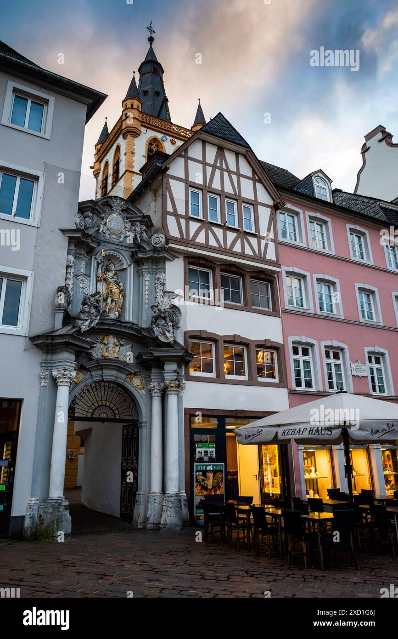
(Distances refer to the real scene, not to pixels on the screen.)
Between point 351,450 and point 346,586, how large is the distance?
1161cm

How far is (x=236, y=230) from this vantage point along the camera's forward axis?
1680 centimetres

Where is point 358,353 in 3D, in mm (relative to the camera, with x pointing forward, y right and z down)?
(18516, 6401, 1370)

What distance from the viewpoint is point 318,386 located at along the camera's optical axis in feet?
55.7

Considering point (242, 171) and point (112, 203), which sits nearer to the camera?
point (112, 203)

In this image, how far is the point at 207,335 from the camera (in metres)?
14.8

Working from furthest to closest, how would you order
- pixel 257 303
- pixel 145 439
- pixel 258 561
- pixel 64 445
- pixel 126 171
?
1. pixel 126 171
2. pixel 257 303
3. pixel 145 439
4. pixel 64 445
5. pixel 258 561

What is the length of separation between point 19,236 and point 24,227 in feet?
0.94

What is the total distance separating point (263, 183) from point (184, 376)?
8.75 metres

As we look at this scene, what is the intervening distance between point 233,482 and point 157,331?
18.7ft

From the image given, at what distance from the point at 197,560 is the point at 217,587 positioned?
2.09 meters

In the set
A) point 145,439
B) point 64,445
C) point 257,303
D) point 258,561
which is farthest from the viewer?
point 257,303

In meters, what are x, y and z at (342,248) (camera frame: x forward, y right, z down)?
(20.02, 6.20, -3.05)

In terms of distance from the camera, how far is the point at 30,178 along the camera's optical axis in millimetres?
13172

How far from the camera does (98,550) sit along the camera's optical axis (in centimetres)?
921

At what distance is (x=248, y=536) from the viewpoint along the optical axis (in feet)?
30.0

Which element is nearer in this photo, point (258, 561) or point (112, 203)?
point (258, 561)

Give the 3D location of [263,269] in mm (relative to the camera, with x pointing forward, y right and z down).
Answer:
(17062, 2373, -1856)

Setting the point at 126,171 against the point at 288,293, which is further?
the point at 126,171

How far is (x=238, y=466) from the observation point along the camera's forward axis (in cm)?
1574

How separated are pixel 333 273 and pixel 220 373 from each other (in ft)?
24.6

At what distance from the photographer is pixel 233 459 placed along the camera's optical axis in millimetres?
15773

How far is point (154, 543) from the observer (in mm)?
10031
